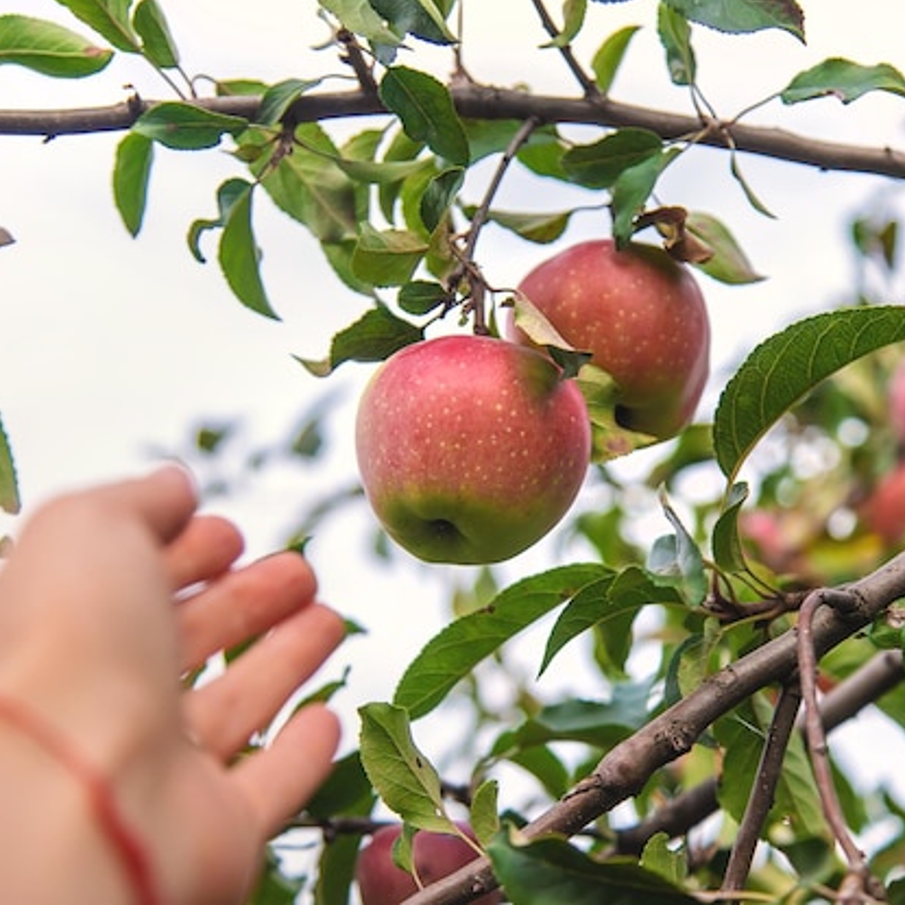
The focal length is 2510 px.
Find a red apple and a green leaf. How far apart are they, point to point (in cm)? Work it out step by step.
Red apple: at (472, 448), depth ≈ 80.3 cm
Green leaf: at (805, 369), depth ≈ 78.8 cm
Difference across the image ≈ 10.8 cm
Depth difference = 80.3 - 78.8 = 1.5 cm
Total distance = √(difference across the image² + depth difference²) = √(10.8² + 1.5²) = 10.9 cm
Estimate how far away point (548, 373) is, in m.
0.81
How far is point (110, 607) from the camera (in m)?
0.56
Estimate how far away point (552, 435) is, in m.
0.80
